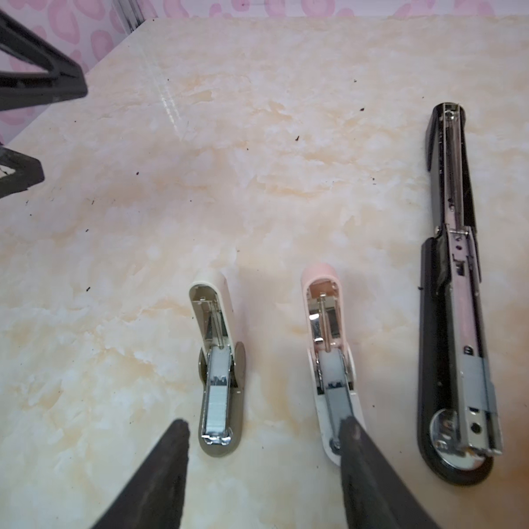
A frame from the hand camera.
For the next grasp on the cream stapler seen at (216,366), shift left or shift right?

left

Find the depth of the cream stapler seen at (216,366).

20.0 centimetres

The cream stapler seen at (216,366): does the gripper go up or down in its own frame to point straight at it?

down

